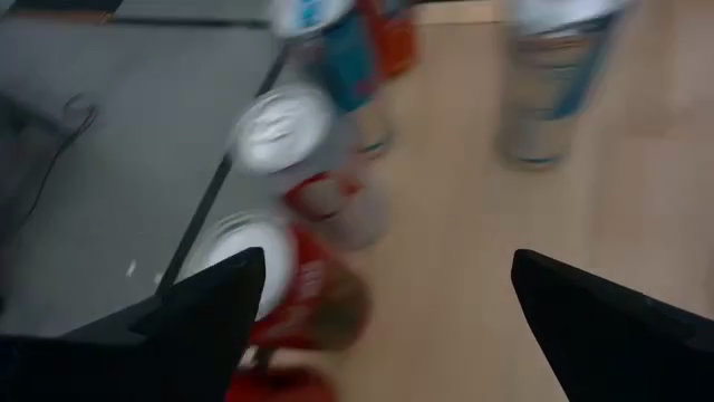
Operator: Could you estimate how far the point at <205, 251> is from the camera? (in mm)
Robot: 171 mm
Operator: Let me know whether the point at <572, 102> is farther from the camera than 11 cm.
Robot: yes
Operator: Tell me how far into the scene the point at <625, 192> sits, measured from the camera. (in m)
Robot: 0.37 m
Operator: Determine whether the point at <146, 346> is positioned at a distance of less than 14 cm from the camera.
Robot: yes
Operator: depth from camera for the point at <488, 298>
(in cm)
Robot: 24 cm
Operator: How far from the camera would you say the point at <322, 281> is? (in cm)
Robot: 17 cm
